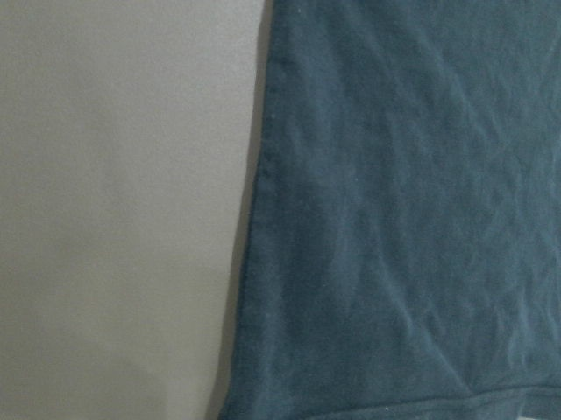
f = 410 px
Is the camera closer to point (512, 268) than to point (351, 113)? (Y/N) N
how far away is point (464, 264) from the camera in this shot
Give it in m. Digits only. 0.218
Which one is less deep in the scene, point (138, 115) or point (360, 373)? point (138, 115)
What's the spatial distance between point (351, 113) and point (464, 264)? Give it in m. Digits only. 0.106
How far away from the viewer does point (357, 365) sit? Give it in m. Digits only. 0.187
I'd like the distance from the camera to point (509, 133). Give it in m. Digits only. 0.228
